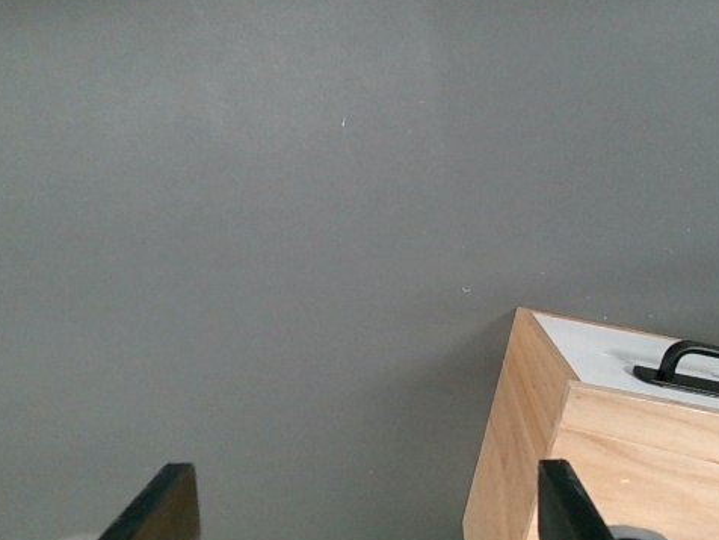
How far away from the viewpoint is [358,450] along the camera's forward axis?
0.638 metres

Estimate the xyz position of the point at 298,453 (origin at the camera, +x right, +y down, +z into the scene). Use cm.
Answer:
(-6.6, 20.0, 64.5)

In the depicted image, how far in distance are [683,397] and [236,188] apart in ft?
1.433

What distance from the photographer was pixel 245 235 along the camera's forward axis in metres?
0.601

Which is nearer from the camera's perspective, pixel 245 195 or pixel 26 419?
pixel 245 195

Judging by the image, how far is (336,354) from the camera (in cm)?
61.8

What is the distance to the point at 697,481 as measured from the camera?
1.276ft

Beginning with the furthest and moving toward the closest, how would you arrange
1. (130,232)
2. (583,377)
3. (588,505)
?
1. (130,232)
2. (583,377)
3. (588,505)

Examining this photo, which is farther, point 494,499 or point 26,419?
point 26,419

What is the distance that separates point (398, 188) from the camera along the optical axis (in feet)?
1.895

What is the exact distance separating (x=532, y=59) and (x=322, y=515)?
52.8 cm

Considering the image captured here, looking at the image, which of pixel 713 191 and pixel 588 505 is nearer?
pixel 588 505

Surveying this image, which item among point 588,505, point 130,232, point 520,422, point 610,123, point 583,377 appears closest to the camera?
point 588,505

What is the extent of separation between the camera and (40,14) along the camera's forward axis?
0.576 metres

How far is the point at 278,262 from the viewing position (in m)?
0.603

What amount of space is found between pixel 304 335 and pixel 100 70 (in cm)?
32.3

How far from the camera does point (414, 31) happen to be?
1.794 feet

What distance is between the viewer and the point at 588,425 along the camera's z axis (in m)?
0.389

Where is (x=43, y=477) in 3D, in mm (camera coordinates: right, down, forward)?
(-353, 232, 677)

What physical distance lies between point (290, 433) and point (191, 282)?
19.3 centimetres

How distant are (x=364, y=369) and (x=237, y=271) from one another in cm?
16.6

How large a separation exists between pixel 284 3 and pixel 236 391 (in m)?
0.391

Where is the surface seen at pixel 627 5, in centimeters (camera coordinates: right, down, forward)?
(24.9, -24.5, 52.5)
